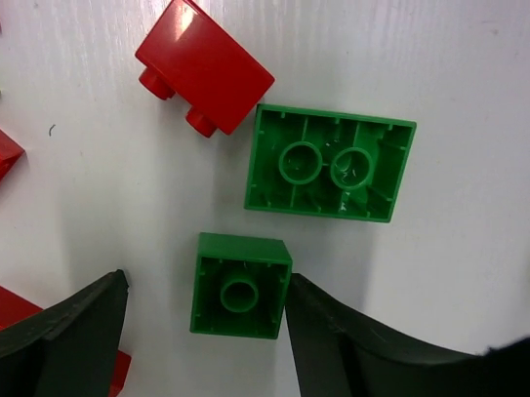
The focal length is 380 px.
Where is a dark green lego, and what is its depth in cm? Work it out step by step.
Position in the image: (320, 163)
Opposite edges: (252, 156), (402, 173)
Apparent span = sqrt((402 - 252)**2 + (173 - 156)**2) = 151 px
Actual span ~ 4.6 cm
Distance = focal length * actual span / apparent span = 380 * 4.6 / 151 = 11.6 cm
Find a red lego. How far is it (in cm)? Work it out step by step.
Position in the image: (190, 58)
Opposite edges: (151, 29), (249, 111)
Apparent span = sqrt((249 - 151)**2 + (111 - 29)**2) = 128 px
Actual span ~ 3.1 cm
Distance = focal length * actual span / apparent span = 380 * 3.1 / 128 = 9.2 cm
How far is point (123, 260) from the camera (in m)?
0.149
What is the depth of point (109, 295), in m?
0.129
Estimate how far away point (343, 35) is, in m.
0.121
